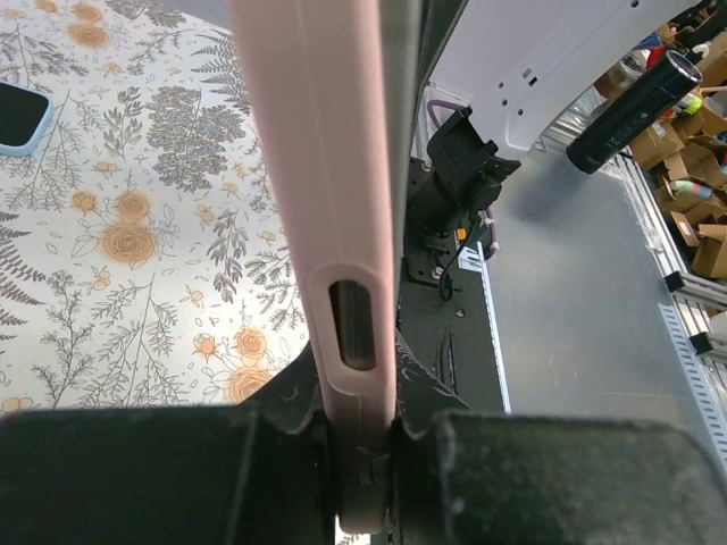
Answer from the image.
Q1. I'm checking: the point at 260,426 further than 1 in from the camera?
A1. yes

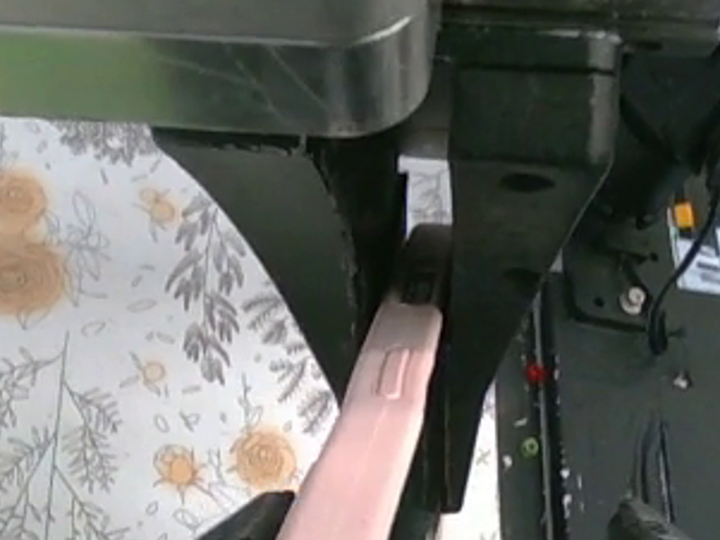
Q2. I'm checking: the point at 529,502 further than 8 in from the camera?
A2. yes

